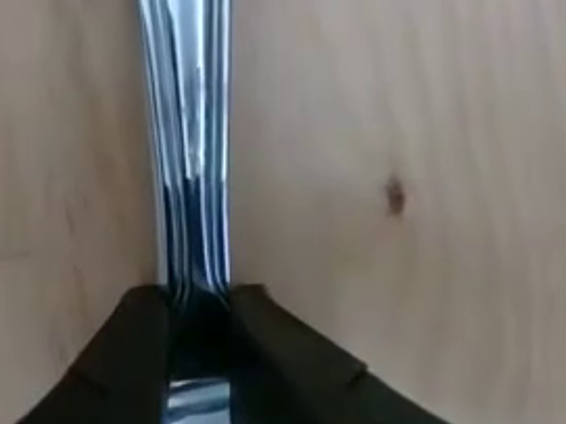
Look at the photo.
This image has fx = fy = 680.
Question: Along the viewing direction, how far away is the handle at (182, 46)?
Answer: Maybe 100 mm.

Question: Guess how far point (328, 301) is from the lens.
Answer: 112 mm or so.

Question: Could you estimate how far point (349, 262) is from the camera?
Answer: Maybe 112 mm.

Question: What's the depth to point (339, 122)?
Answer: It's roughly 109 mm from the lens.

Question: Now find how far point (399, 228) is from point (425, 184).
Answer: I get 8 mm.

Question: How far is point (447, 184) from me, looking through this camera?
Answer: 114 mm from the camera.

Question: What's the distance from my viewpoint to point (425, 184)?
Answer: Estimated at 113 mm.

